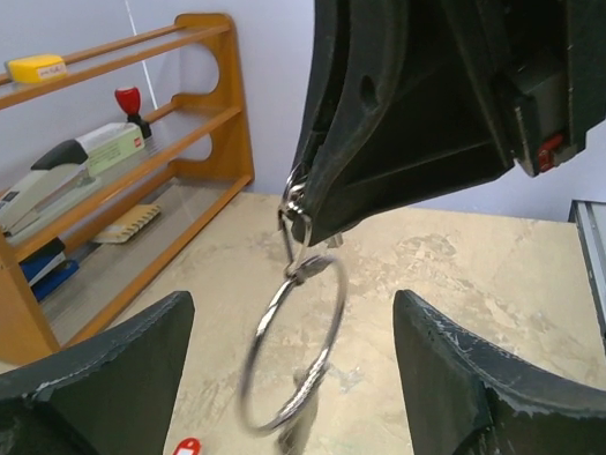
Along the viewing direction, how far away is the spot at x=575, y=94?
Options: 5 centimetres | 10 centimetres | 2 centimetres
10 centimetres
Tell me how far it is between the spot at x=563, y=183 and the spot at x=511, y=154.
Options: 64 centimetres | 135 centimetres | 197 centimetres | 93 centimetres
64 centimetres
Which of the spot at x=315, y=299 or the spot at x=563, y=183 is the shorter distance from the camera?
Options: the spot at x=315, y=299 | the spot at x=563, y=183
the spot at x=315, y=299
